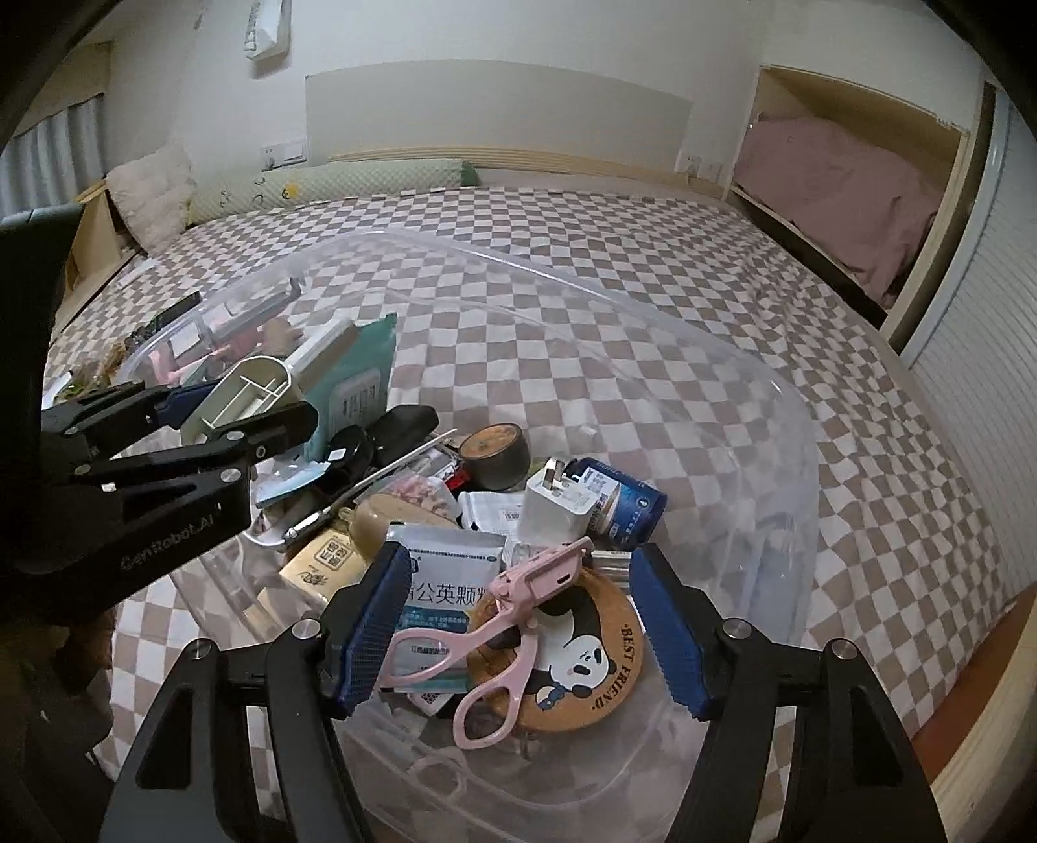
Judging by the image, how wide do you think the tape roll is?
=> 5.7 centimeters
quick check: the white charger or the pink eyelash curler closer to cam?
=> The pink eyelash curler
Estimate the camera's range to the medicine sachet.
=> 21.2 centimeters
depth check: the blue can vs the tape roll, which is farther
=> The tape roll
Does the panda coaster or the green wipes pack sit farther from the camera?
=> The green wipes pack
How far apart, point to point, are the pink eyelash curler at (529, 587) and the medicine sachet at (448, 571)?
=> 5.8 centimeters
